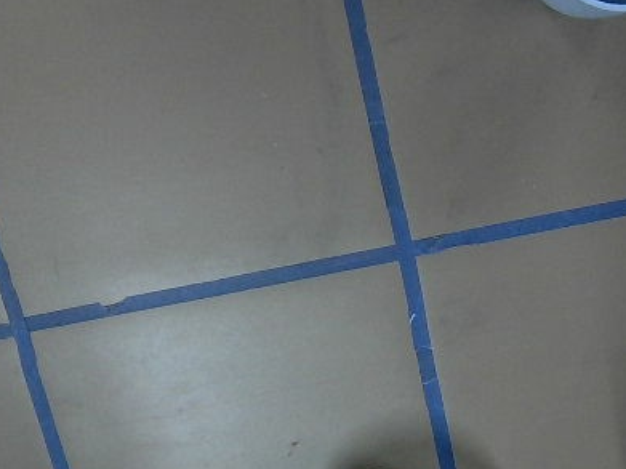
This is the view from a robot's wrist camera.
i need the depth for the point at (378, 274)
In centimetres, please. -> about 45 cm
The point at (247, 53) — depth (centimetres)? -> about 44 cm
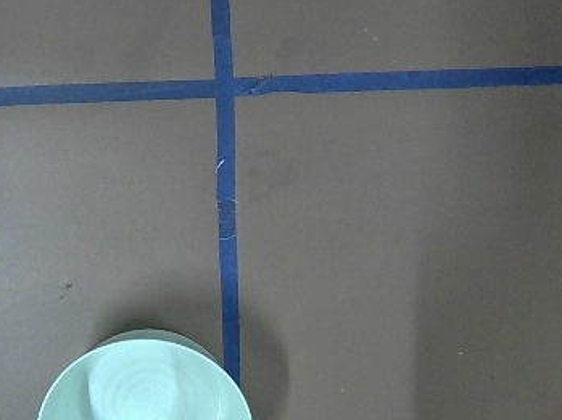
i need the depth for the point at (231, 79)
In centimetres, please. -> about 41 cm
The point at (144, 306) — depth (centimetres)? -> about 43 cm
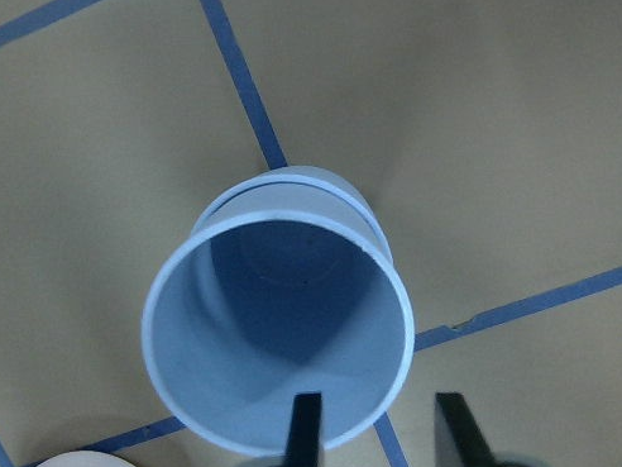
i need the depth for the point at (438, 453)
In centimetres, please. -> about 16 cm
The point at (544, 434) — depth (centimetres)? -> about 34 cm
